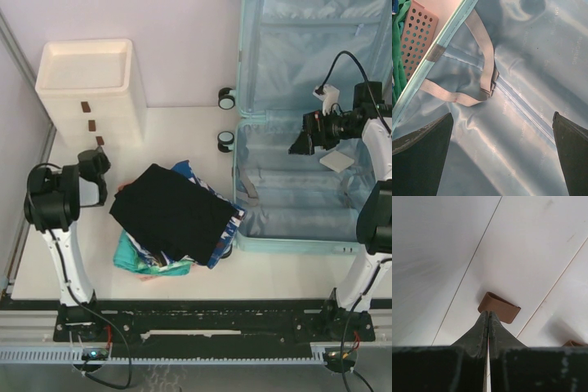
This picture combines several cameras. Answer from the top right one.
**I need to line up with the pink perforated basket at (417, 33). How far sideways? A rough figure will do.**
Compared with the fingertips, the pink perforated basket at (417, 33) sits off to the side by 18 centimetres left.

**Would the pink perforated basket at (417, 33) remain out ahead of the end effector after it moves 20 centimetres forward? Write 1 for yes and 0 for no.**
1

